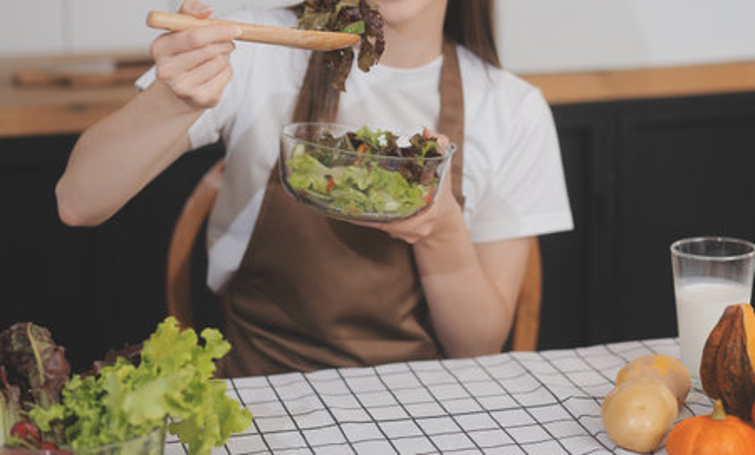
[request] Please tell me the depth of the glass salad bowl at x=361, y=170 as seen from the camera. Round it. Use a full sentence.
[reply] The distance between the lens and the glass salad bowl at x=361, y=170 is 145cm.
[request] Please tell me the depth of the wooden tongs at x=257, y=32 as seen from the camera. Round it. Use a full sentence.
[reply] The distance between the lens and the wooden tongs at x=257, y=32 is 139cm.
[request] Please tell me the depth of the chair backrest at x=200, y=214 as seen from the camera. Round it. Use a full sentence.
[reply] The distance between the lens and the chair backrest at x=200, y=214 is 184cm.
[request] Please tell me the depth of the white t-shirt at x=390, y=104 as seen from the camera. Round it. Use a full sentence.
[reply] The distance between the lens and the white t-shirt at x=390, y=104 is 182cm.
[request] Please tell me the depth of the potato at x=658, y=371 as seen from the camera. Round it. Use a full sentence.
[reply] The distance between the lens and the potato at x=658, y=371 is 143cm.
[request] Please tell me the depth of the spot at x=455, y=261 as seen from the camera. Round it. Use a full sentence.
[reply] The distance between the lens and the spot at x=455, y=261 is 174cm.
